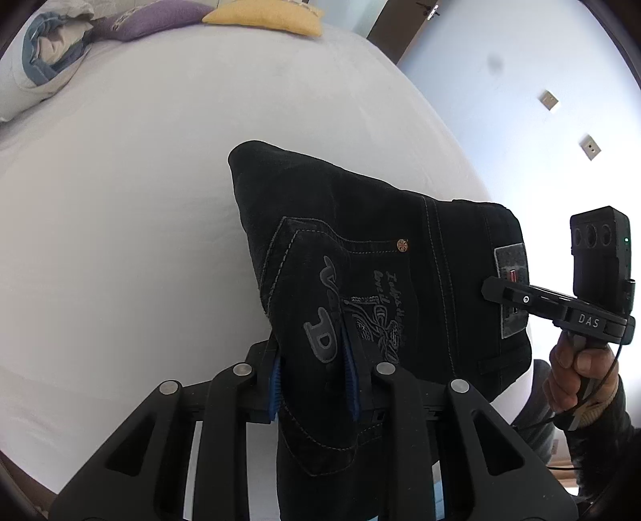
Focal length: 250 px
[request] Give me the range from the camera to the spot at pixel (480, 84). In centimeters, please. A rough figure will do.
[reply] It's about 99 cm away.
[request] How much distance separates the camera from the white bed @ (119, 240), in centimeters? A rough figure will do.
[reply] 21 cm.
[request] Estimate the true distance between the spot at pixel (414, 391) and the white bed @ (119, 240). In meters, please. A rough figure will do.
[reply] roughly 0.29 m
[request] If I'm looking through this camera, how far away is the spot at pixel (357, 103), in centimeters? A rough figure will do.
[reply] The camera is 44 cm from the spot at pixel (357, 103).
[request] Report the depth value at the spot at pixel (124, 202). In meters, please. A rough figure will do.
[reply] Approximately 0.22 m.
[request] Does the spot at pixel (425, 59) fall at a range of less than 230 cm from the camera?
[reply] yes
